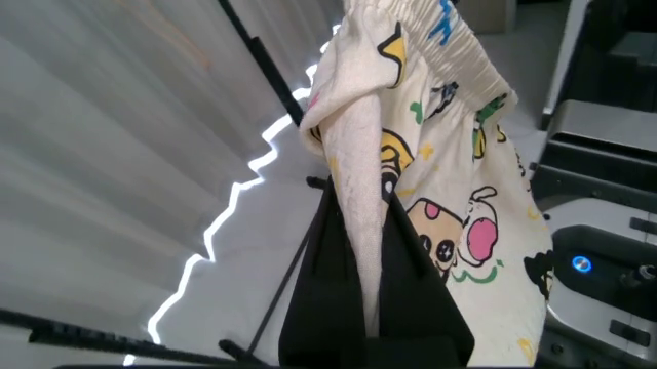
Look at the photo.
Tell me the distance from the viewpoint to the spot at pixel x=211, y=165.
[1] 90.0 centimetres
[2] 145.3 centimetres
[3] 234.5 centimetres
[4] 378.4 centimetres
[2]
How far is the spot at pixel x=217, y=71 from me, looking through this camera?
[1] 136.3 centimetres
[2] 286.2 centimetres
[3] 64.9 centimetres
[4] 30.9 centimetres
[1]
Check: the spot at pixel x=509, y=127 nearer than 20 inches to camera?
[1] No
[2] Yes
[1]
